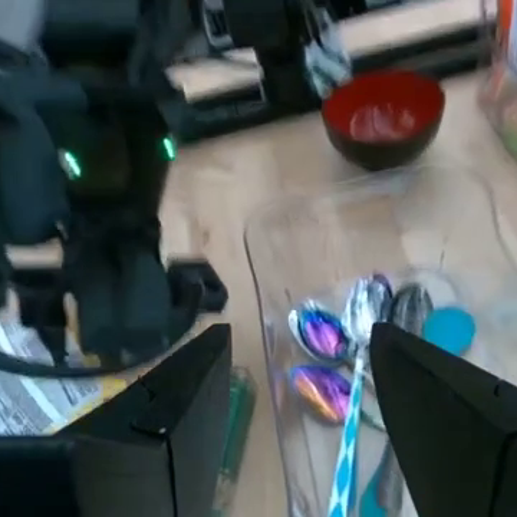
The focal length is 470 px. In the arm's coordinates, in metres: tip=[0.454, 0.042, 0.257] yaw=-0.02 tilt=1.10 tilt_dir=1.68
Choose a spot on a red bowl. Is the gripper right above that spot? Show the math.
Red bowl: pixel (382, 109)
Spot straight below the gripper: below the picture
Gap right in the picture: about 0.078 m
Gap up in the picture: about 0.372 m
Picture right, in the arm's axes = (cos(yaw), sin(yaw)) = (cos(-0.02), sin(-0.02)) = (1.000, -0.020)
Picture up, in the arm's axes = (-sin(yaw), cos(yaw)) = (0.020, 1.000)
Move = gap right * picture right + gap up * picture up = 0.078 * (1.000, -0.020) + 0.372 * (0.020, 1.000) = (0.085, 0.370) m
Target = tip + move = (0.454, 0.042) + (0.085, 0.370) = (0.539, 0.412) m
Distance to move = sqrt(0.085^2 + 0.370^2) = 0.380 m
Lined up (within 0.02 m)? 0.380 >= 0.02, so no
